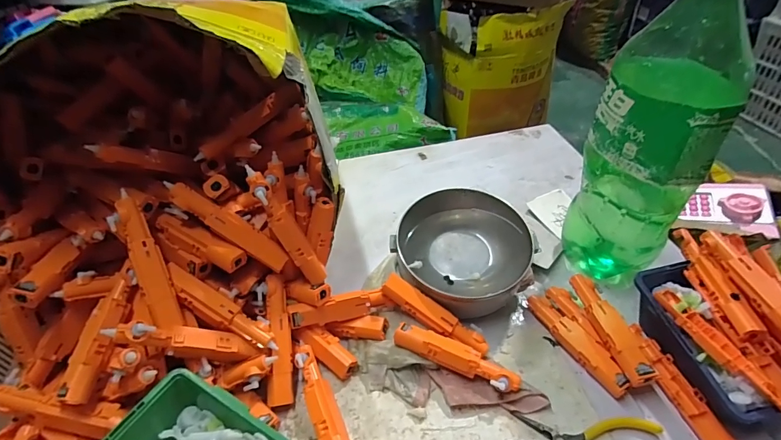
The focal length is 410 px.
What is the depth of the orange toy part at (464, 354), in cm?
39.5
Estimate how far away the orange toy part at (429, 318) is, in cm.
41.6
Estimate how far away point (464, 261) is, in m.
0.429
